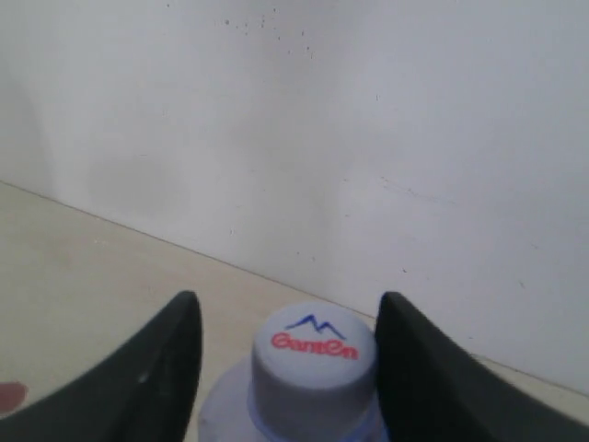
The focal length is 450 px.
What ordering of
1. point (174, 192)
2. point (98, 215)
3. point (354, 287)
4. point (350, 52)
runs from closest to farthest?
point (350, 52) < point (354, 287) < point (174, 192) < point (98, 215)

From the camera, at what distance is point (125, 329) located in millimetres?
434

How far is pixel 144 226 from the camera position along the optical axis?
1.944ft

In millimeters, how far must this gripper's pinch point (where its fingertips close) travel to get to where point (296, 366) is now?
20

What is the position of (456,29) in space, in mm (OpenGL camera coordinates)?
(116, 122, -325)

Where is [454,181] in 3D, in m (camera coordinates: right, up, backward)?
(0.130, 0.016, -0.369)

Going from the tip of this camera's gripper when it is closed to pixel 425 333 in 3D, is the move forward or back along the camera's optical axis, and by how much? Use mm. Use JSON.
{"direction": "back", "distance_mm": 27}

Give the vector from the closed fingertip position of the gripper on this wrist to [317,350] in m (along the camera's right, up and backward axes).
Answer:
(0.006, -0.002, 0.017)

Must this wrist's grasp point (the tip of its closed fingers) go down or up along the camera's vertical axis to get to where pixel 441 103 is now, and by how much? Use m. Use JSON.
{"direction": "up", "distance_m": 0.107}

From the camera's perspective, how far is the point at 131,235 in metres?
0.597

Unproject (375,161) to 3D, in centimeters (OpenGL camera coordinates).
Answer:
(7.2, 3.5, -39.8)

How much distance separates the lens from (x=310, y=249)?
47.3 cm

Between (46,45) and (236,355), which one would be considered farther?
(46,45)

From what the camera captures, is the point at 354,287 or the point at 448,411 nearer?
the point at 448,411

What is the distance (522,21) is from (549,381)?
293mm

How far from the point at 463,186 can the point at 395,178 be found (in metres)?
0.056

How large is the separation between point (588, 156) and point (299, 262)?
0.280 metres

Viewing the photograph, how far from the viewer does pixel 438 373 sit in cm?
7.9

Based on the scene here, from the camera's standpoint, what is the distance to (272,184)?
0.466 meters

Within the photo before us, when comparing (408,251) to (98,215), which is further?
(98,215)

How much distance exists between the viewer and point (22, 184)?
69.4 centimetres

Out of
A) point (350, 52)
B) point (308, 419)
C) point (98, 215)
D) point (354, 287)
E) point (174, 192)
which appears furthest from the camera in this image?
point (98, 215)

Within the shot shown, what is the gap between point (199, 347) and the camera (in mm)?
111

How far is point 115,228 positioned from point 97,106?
0.535ft

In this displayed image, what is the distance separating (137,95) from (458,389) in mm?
505

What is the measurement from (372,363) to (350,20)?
317mm

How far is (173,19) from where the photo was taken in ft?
1.481
